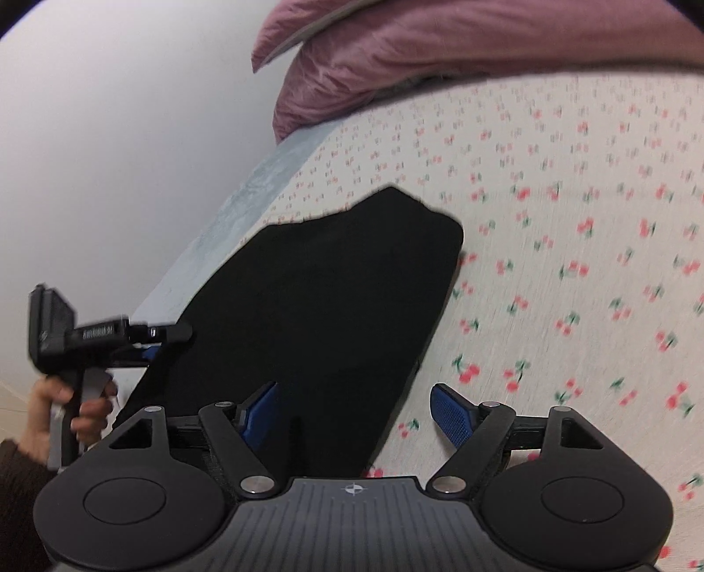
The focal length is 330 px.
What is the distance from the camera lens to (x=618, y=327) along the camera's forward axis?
0.420 feet

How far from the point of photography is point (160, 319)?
1.504 ft

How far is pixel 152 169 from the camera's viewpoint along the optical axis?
3.303 feet

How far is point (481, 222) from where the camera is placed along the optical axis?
22.7cm

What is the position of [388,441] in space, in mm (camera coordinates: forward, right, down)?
(167, 17, 72)

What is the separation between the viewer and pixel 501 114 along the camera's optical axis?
0.304 metres

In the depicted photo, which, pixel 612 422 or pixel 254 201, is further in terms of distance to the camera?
pixel 254 201

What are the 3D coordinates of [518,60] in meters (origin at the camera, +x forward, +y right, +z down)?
(0.323, 0.231, -0.356)

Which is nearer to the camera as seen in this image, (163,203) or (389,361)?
(389,361)

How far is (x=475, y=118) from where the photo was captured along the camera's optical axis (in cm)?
32.7

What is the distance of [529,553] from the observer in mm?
35

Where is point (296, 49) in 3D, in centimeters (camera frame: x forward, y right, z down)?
(123.5, -30.0, -129.6)

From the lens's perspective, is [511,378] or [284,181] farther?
[284,181]

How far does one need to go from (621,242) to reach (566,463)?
16.8 cm

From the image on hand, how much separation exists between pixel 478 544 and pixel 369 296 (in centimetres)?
18.5

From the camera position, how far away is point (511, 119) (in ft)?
0.946

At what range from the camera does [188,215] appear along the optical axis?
1.156 m

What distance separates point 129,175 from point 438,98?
114.3 cm

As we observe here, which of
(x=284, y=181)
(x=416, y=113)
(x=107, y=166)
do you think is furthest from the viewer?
(x=107, y=166)

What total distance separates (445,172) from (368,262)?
5.51 inches

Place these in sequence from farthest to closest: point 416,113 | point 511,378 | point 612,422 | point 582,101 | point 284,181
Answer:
point 284,181, point 416,113, point 582,101, point 511,378, point 612,422

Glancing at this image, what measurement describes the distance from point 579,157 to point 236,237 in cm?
47.1

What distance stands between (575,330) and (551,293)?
0.093 feet
